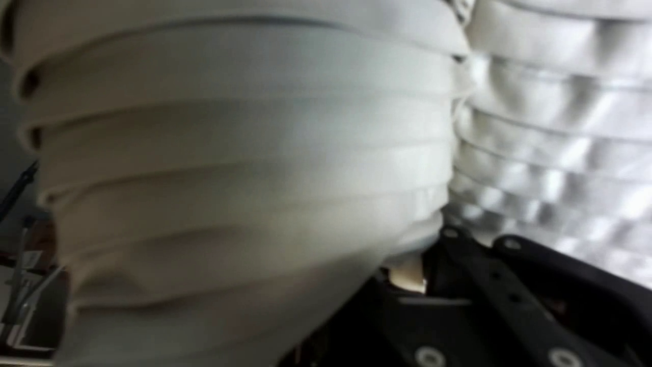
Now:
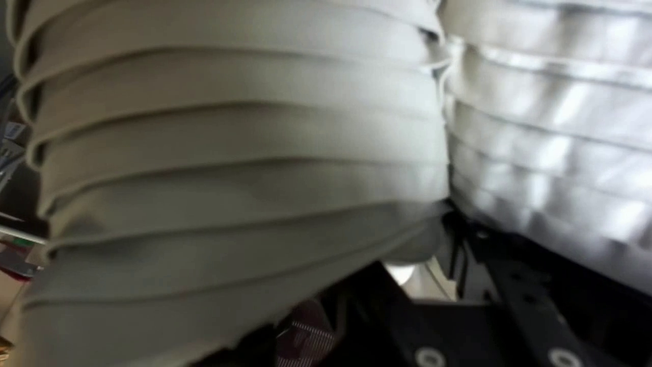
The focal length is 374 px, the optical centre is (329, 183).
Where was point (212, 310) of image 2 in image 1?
on the gripper
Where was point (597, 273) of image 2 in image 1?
moved
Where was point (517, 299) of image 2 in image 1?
on the gripper
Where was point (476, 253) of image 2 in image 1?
on the gripper
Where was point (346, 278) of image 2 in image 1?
on the gripper
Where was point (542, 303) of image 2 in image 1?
on the gripper
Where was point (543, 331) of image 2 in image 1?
on the gripper
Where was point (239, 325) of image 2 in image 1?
on the gripper
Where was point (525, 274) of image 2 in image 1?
on the gripper
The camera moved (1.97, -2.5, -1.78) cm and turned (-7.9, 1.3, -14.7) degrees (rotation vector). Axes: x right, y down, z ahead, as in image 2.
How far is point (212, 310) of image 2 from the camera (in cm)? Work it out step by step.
Match in image 1: it moves with the camera, so can't triangulate
Depth ≈ 8.8 cm
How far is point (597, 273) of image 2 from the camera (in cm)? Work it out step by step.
Match in image 1: it moved, so can't triangulate
Depth ≈ 11.1 cm
